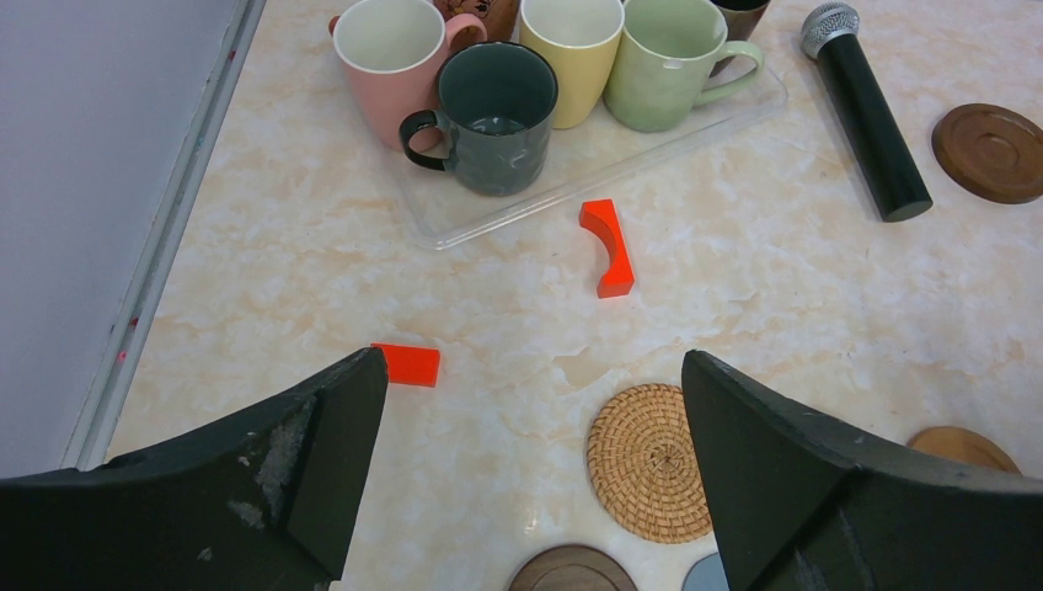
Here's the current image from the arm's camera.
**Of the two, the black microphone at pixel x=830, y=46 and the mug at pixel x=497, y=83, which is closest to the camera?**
Should be the mug.

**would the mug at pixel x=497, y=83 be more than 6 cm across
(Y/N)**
Y

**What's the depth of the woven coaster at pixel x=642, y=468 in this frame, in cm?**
Maybe 36.5 cm.

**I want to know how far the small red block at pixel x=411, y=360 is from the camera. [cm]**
The camera is 38.1 cm from the small red block at pixel x=411, y=360.

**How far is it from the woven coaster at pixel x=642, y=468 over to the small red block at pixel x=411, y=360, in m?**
About 0.179 m, straight-line.

